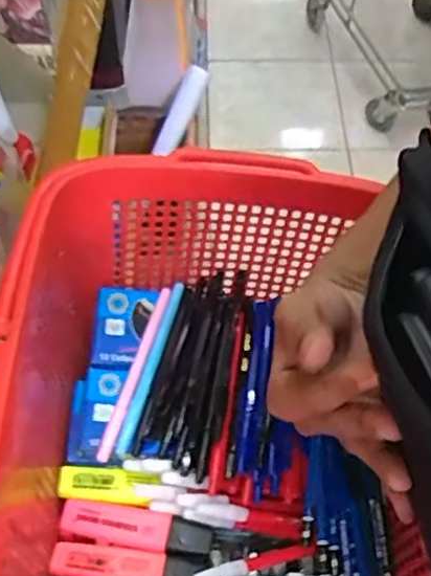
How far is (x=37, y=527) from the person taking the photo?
0.44 m

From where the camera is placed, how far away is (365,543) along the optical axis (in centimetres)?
44.4

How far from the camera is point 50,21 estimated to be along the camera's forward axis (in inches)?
20.36

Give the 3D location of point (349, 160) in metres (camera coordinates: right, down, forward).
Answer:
(0.358, -0.332, 1.786)

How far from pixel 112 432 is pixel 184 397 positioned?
57 millimetres

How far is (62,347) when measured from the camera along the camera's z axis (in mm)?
528

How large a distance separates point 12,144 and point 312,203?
21.1 cm

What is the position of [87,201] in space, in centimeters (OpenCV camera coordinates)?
(-8.7, -5.7, 46.4)

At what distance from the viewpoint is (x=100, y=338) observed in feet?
1.66

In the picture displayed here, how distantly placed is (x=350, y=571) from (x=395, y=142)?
156.5 cm

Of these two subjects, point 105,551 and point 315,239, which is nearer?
point 105,551

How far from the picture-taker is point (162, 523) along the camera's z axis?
17.39 inches

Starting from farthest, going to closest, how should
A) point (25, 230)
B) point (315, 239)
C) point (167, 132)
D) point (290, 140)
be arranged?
1. point (290, 140)
2. point (167, 132)
3. point (315, 239)
4. point (25, 230)

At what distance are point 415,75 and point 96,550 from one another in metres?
1.94

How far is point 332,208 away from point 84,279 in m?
0.20

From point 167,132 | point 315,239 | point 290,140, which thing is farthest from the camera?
point 290,140

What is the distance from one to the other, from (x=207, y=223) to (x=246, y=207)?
0.105 feet

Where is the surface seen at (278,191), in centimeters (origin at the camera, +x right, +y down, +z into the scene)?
(4.5, -6.8, 48.0)

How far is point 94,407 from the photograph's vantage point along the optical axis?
18.81 inches

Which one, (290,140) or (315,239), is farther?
(290,140)

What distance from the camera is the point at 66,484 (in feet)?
1.50

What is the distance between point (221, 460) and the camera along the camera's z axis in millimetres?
452

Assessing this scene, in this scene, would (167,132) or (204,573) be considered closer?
(204,573)
